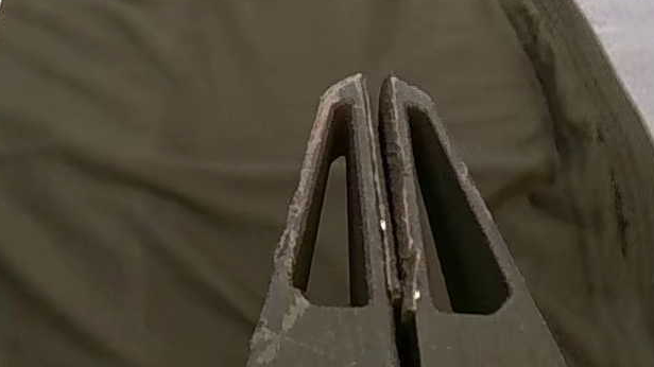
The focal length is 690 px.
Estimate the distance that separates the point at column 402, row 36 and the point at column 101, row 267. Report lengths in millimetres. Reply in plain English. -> It's about 204 mm.
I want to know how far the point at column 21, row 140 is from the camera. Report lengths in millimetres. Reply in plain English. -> Approximately 334 mm.
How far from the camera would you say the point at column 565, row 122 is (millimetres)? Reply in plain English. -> About 334 mm.
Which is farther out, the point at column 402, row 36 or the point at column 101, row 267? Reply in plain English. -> The point at column 402, row 36 lies farther out.
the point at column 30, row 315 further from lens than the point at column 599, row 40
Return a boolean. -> False
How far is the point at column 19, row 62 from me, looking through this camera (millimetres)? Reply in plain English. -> Maybe 369 mm.
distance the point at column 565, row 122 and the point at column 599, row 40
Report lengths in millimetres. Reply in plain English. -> I get 84 mm.
